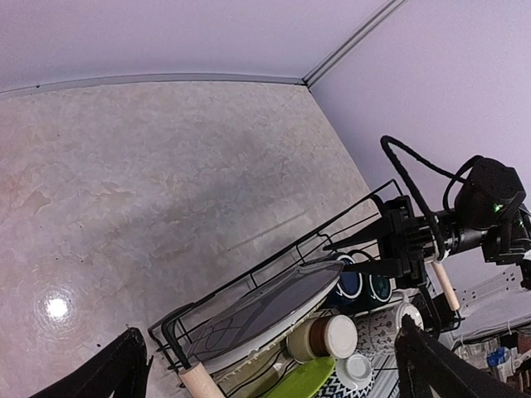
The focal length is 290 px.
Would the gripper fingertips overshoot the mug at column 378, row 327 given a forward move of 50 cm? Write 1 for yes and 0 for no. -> 1
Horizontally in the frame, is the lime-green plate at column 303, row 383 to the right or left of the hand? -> right
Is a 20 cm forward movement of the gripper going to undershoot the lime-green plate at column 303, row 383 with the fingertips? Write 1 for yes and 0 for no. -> 0
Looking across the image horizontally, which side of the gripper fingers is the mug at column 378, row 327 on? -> right
